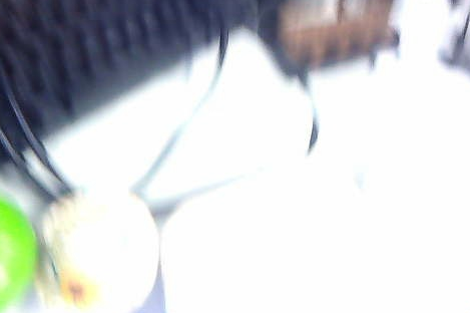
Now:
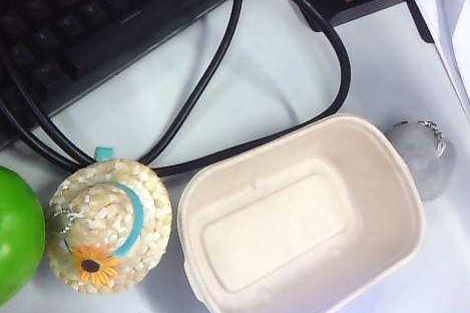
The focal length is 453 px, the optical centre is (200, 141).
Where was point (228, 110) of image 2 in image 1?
[209, 147]
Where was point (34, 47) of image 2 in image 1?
[33, 77]
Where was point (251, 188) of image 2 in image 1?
[227, 222]
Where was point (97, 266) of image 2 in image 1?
[82, 288]
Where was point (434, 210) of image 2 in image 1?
[391, 251]
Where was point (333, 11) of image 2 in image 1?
[306, 62]
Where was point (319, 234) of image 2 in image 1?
[287, 269]
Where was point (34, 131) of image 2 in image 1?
[24, 157]
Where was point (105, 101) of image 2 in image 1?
[94, 132]
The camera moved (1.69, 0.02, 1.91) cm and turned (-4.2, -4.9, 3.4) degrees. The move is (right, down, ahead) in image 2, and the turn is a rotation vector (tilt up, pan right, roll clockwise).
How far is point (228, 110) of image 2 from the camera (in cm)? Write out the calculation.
Match in image 1: (209, 147)
Lens distortion: small
Without the rotation = (209, 147) rotated by (4.2, 4.9, -3.4) degrees = (247, 112)
Parallax in x = 247 − 228 = 19 px
Pixels from centre = 247 − 200 = 47 px
Depth = (focal length × move right − pixels from centre × move ahead) / parallax = (453 × 1.69 − 47 × 1.91) / 19 = (765.57 − 89.77) / 19 = 675.8 / 19 = 35.6 cm
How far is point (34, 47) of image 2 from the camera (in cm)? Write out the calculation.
Match in image 1: (33, 77)
Lens distortion: small
Without the rotation = (33, 77) rotated by (4.2, 4.9, -3.4) degrees = (70, 54)
Parallax in x = 70 − 34 = 36 px
Pixels from centre = 70 − 200 = -130 px
Depth = (focal length × move right − pixels from centre × move ahead) / parallax = (453 × 1.69 − (-130) × 1.91) / 36 = (765.57 − (-248.3)) / 36 = 1013.87 / 36 = 28.2 cm
